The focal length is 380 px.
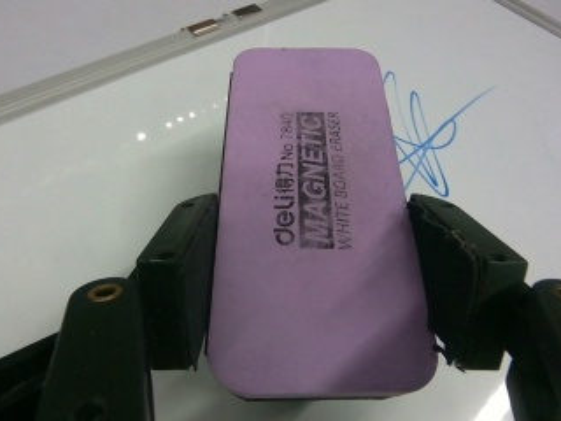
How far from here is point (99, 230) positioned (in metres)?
0.148

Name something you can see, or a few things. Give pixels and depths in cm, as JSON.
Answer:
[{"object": "purple eraser", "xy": [309, 218], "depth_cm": 8.8}, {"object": "scribble", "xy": [425, 139], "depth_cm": 20.1}]

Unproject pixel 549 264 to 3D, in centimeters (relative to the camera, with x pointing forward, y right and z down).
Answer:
(16.8, 11.9, 2.4)

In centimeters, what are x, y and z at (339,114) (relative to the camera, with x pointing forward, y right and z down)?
(10.4, 1.6, -2.6)

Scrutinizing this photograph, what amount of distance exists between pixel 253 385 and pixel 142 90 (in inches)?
6.52

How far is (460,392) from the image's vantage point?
0.438 ft

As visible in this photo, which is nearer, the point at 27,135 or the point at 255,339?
the point at 255,339

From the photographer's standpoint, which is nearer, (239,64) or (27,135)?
(239,64)

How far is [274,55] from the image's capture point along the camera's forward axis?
118 millimetres

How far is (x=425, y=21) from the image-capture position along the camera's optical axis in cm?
26.7

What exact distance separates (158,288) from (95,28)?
0.733 ft

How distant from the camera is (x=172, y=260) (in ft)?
0.219

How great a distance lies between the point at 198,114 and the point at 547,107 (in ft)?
0.684

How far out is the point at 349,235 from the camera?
0.087m

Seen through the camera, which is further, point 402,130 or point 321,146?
point 402,130

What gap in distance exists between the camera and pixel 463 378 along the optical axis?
13.6cm

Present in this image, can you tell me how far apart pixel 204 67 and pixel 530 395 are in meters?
0.200

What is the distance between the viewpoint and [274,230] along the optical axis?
8.6 cm
